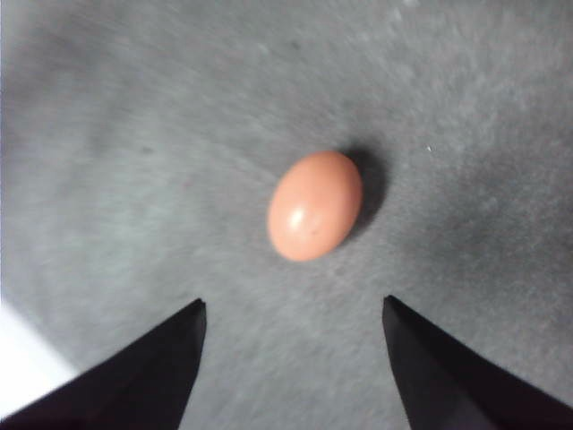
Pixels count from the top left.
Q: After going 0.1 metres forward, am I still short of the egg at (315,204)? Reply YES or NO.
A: NO
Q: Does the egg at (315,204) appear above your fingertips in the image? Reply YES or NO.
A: YES
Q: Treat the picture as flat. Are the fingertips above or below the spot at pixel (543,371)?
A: above
